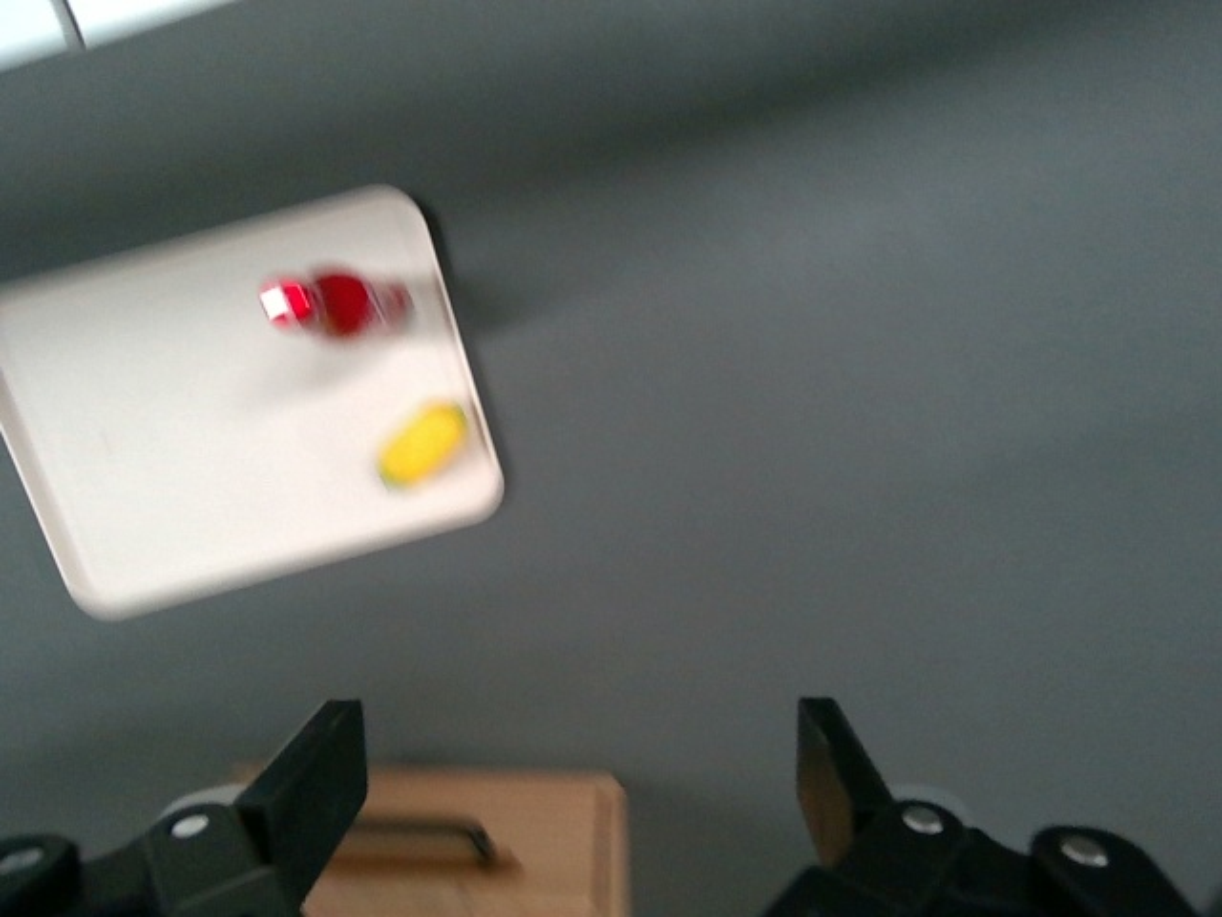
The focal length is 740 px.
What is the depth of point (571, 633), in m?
0.645
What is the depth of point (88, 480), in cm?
59.8
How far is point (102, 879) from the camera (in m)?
0.095
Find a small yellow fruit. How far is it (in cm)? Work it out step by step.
Pixel: (426, 444)
Edges: (387, 482), (461, 408)
Size in the image = sqrt((461 - 387)^2 + (482 - 408)^2) = 105 px
Physical size: about 8.3 cm
Depth = focal length * physical size / size in the image = 740 * 8.3 / 105 = 58.5 cm
